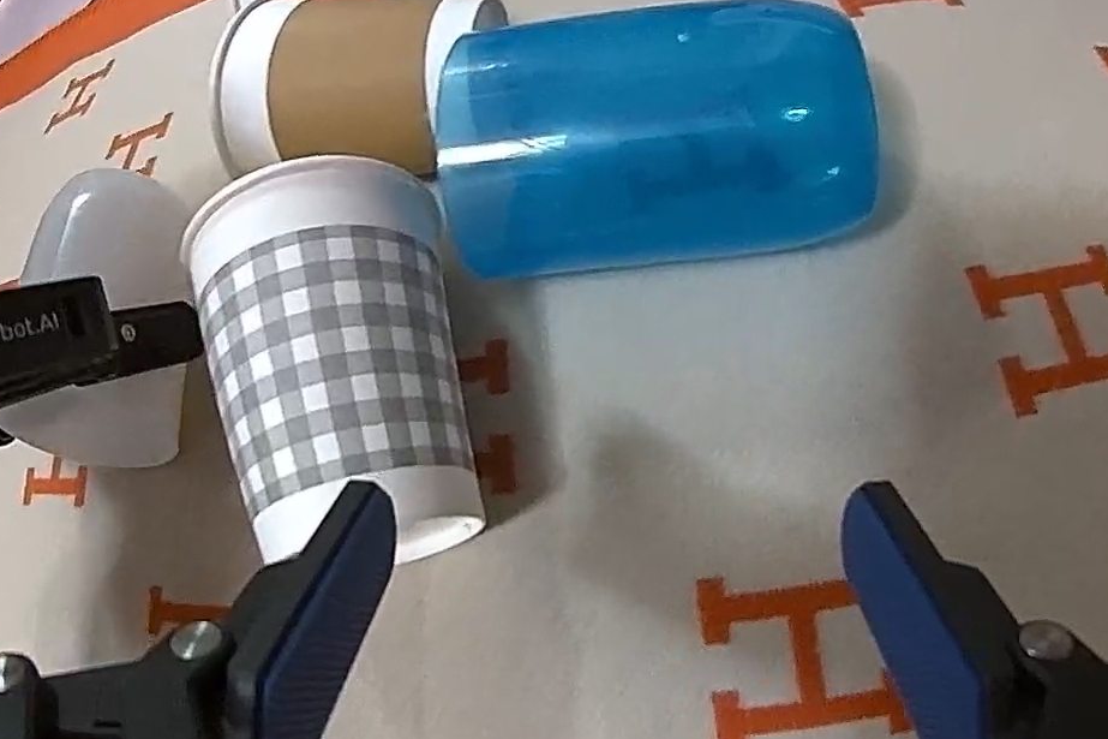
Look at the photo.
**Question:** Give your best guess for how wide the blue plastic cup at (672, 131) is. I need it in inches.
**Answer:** 2.5

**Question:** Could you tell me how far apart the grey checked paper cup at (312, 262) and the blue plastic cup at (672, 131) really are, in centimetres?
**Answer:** 8.5

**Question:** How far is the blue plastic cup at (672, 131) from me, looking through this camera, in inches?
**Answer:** 6.4

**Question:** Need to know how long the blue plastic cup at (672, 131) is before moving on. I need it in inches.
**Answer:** 4.0

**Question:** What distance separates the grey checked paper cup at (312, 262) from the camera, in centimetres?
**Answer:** 15.0

